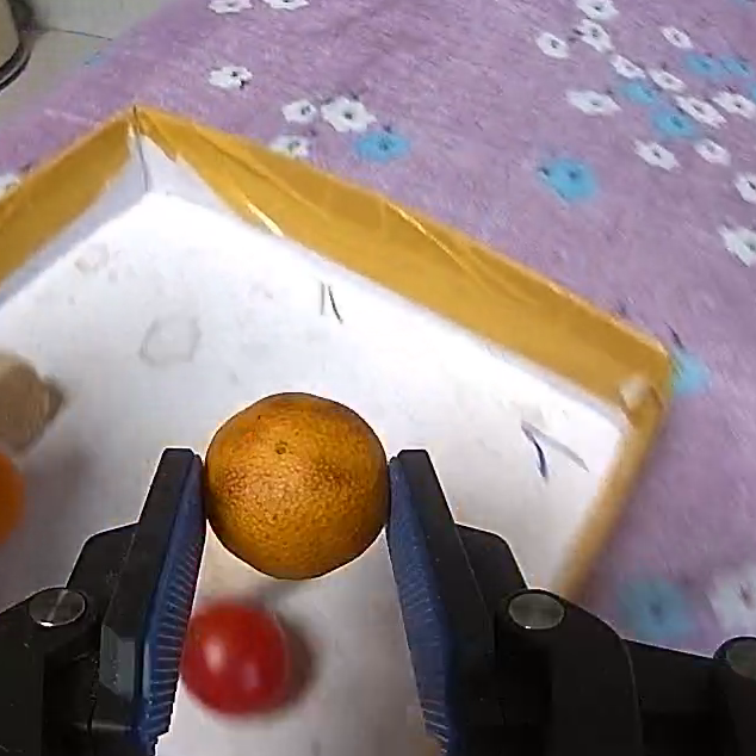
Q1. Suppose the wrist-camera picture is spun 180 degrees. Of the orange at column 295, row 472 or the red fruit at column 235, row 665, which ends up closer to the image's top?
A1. the red fruit

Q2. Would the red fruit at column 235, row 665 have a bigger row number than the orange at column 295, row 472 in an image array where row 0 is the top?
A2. yes

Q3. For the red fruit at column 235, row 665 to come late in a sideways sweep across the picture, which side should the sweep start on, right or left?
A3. right

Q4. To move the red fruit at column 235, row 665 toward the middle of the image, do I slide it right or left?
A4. right

